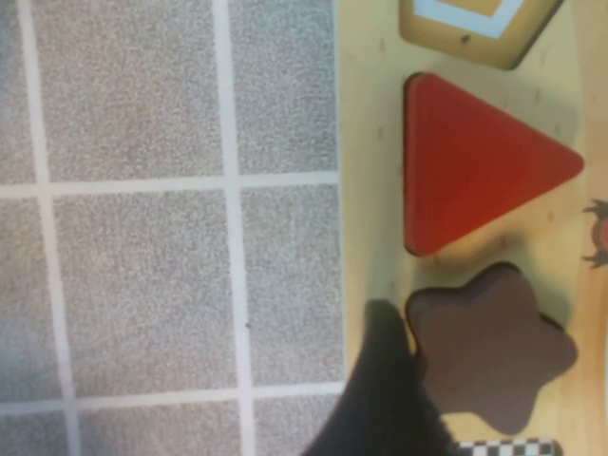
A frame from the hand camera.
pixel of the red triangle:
(466, 161)
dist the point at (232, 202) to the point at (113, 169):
2.6 cm
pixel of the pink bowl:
not in view
